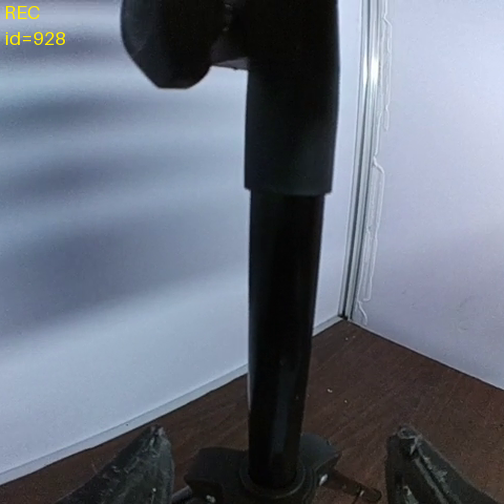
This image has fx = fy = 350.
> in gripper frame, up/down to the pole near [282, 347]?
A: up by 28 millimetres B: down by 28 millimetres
A
